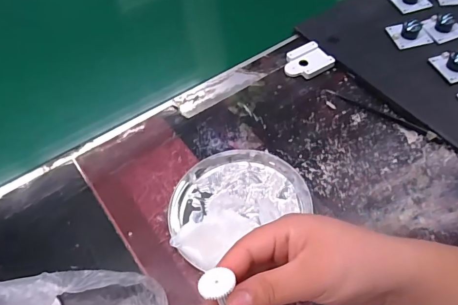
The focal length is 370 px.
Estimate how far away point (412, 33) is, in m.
0.444
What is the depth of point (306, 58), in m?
0.441
